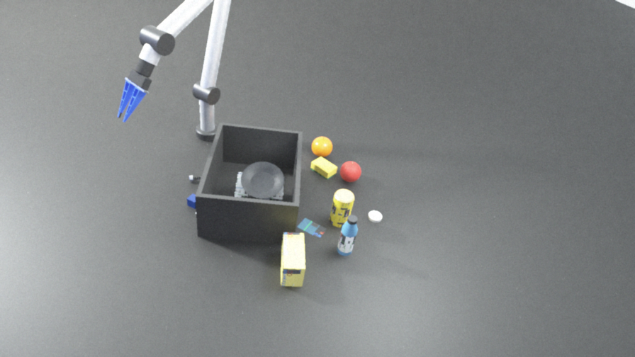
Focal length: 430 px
Who's farther from the camera here, the sponge @ (324,168) or the bottle @ (348,236)?
sponge
Who's farther from the camera here, the spot at pixel (183,331) or the spot at pixel (341,212)?
spot at pixel (341,212)
Who's farther from the camera here, the spot at pixel (265,91) or the cap @ (375,216)?
spot at pixel (265,91)
Who's farther from the camera here, the card @ (312,227) or the spot at pixel (192,71)?
spot at pixel (192,71)
